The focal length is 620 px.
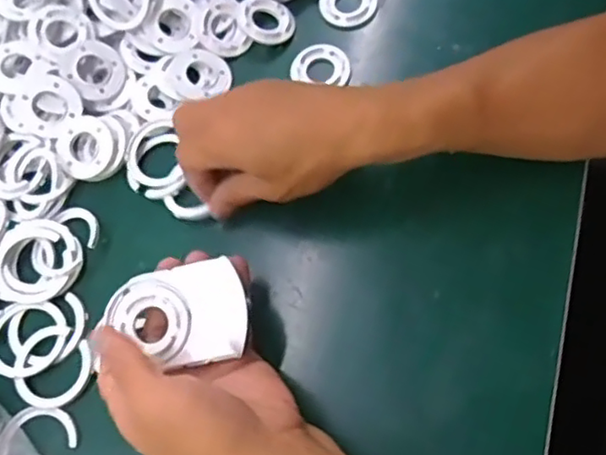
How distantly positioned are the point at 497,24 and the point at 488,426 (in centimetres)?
29.0

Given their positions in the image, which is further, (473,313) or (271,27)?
(271,27)

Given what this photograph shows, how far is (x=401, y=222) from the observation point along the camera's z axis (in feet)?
1.35

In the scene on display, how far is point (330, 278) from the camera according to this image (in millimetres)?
408

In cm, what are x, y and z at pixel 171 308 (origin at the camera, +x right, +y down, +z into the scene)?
(-7.7, 4.7, 37.3)

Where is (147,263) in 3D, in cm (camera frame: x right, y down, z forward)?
(-10.7, 2.5, 44.0)

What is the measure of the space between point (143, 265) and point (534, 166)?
0.27 meters

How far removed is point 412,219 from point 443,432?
0.446ft

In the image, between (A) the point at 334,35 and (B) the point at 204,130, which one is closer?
(B) the point at 204,130

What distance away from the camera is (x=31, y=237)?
44.5 centimetres

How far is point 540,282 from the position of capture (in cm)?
37.9

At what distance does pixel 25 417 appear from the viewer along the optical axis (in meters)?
0.41

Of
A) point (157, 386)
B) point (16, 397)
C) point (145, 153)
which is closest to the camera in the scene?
point (157, 386)

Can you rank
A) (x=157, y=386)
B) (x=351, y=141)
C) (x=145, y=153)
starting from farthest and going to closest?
(x=145, y=153), (x=351, y=141), (x=157, y=386)

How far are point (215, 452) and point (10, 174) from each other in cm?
27.3

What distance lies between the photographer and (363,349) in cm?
39.0

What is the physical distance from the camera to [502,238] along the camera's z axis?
394 mm

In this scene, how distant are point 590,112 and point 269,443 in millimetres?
264

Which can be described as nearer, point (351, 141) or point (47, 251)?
point (351, 141)

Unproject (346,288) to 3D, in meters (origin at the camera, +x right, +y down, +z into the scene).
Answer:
(0.029, 0.040, 0.404)

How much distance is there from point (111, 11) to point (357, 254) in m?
0.26

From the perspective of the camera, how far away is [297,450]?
12.58 inches

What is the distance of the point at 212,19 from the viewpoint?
473 mm
